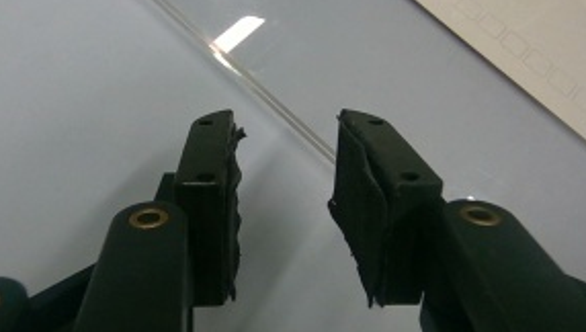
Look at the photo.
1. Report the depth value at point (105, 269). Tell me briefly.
Roughly 6.3 cm from the viewpoint.
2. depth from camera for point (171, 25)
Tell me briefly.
It's roughly 13.7 cm from the lens.
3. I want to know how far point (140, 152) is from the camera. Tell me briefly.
I'd say 11.9 cm.
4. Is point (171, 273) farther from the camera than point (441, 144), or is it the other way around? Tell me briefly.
Point (441, 144), by depth.
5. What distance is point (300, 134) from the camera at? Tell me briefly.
Roughly 13.3 cm from the viewpoint.
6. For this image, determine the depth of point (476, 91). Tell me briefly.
15.6 cm, roughly.
